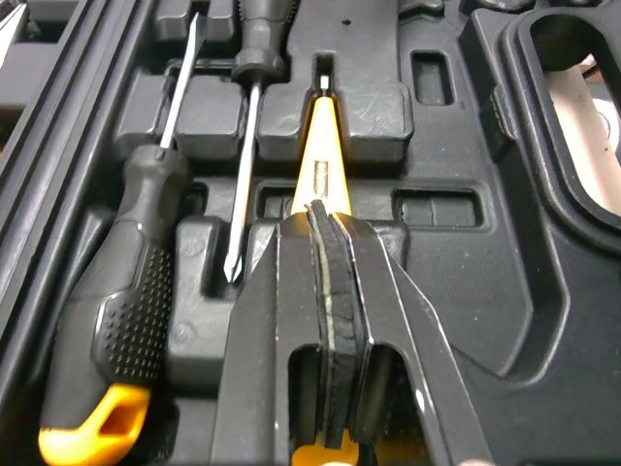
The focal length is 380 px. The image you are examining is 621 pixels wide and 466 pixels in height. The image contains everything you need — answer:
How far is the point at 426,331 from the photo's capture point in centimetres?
6.0

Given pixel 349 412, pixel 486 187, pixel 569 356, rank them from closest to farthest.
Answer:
pixel 349 412, pixel 569 356, pixel 486 187

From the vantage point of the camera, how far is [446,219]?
12.1 cm

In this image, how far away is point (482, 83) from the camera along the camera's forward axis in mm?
132

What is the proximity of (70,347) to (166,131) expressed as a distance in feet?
0.235

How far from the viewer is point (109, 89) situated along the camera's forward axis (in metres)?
0.130

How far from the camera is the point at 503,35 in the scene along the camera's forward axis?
130 millimetres

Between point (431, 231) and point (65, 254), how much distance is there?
10.5 cm

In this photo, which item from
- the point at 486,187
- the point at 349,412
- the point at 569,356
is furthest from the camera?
the point at 486,187

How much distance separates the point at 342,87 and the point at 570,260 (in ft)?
0.280

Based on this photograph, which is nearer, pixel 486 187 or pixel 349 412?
pixel 349 412

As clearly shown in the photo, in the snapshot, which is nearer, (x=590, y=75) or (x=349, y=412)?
(x=349, y=412)

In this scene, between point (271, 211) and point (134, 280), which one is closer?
point (134, 280)

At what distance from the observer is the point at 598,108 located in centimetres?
13.3

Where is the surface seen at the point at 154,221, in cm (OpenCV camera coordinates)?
(-4.5, -0.3, 11.0)

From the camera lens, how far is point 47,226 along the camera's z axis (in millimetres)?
104

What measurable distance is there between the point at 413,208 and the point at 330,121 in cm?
3.9

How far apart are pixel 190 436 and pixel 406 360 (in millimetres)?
67

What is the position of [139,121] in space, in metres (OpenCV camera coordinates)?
(-0.057, -0.037, 0.128)

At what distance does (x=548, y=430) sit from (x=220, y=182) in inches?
4.40

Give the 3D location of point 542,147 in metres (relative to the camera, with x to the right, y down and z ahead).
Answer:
(0.067, -0.025, 0.109)

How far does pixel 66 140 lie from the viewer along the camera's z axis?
4.61 inches

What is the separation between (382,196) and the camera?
0.122 metres
